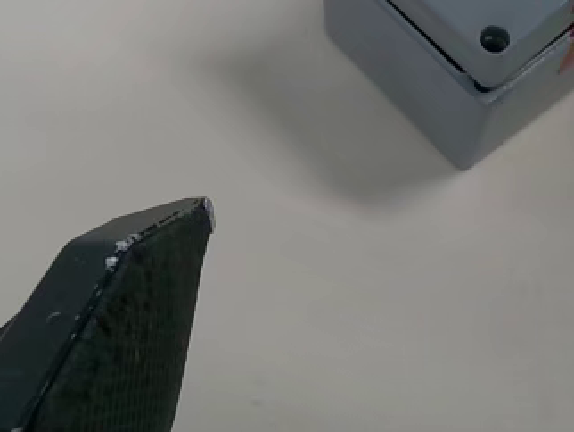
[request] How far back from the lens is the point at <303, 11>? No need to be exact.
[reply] 0.24 m
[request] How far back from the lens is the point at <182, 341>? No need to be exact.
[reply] 0.09 m
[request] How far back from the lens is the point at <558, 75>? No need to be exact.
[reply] 0.19 m
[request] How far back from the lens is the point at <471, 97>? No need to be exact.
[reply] 0.17 m
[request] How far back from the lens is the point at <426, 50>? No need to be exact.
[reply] 0.18 m
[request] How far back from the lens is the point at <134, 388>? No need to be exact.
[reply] 0.08 m
